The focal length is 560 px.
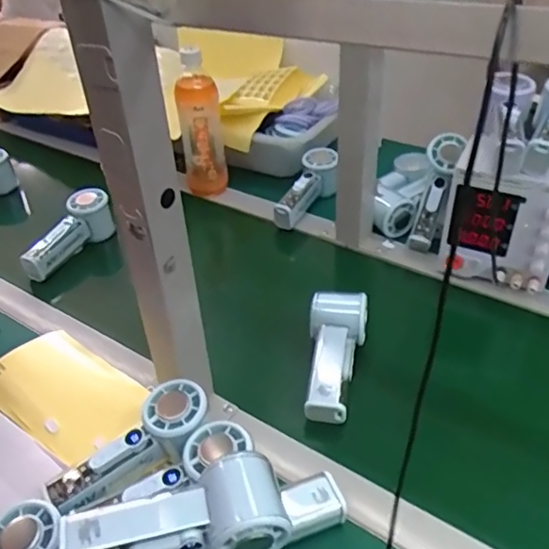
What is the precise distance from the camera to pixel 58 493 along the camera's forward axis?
1.546 feet

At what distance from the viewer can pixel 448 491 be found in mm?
821

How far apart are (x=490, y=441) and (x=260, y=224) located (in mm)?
532

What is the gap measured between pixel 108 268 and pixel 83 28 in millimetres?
511

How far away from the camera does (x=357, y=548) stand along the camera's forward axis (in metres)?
0.46

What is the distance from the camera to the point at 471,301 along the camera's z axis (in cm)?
75.1

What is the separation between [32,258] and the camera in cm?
73.4

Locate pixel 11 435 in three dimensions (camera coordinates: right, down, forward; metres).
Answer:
(-0.250, 0.153, 0.537)

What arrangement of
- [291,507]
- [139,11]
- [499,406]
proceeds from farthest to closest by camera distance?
[499,406]
[291,507]
[139,11]

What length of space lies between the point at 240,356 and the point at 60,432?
69.8 centimetres

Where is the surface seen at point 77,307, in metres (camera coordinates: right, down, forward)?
(-0.287, 0.047, 0.821)

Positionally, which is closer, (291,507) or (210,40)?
(291,507)

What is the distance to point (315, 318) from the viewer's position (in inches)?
23.89

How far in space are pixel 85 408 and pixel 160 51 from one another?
79.3cm

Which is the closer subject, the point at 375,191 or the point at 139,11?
the point at 139,11

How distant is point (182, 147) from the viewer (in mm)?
885

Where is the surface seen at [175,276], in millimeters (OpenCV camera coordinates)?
(-81, 2, 462)

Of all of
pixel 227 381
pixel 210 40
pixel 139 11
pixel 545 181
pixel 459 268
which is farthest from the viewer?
pixel 227 381

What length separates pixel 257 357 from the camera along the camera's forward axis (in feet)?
4.04

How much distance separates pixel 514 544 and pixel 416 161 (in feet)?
1.85

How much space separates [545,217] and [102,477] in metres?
0.51

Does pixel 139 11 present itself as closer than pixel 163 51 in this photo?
Yes

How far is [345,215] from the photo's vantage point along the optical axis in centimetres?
76.6
